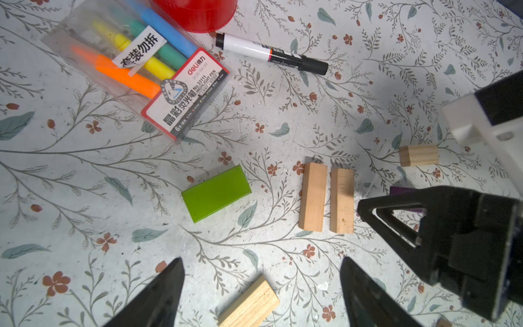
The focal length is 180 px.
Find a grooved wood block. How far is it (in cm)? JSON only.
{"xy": [342, 176], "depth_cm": 22.9}
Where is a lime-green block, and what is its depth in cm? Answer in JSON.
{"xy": [213, 194], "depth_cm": 17.6}
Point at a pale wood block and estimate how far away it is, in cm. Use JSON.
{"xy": [255, 304], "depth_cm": 19.1}
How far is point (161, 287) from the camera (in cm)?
7.4
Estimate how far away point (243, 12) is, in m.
0.235
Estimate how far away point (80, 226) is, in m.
0.170
